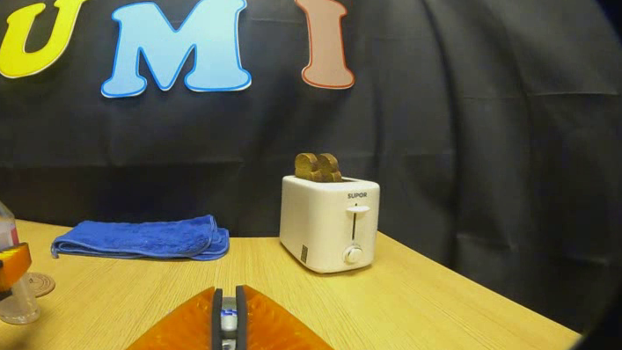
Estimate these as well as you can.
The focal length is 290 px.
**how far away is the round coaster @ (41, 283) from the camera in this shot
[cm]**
23 centimeters.

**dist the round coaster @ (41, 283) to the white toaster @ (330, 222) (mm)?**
456 millimeters.

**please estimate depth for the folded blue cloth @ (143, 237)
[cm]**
46 centimeters.

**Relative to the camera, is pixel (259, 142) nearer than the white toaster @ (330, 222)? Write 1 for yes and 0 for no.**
0

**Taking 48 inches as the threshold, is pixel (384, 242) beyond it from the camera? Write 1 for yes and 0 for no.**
0

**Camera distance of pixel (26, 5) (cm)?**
35 centimeters.

